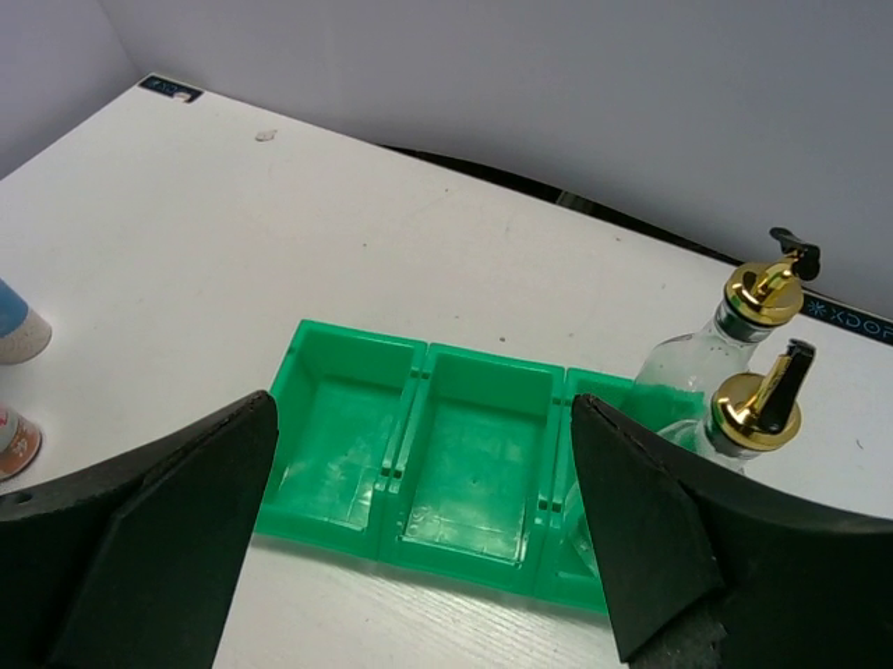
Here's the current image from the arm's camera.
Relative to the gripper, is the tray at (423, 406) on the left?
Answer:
yes
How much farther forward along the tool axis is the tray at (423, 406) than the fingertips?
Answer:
16.4 centimetres
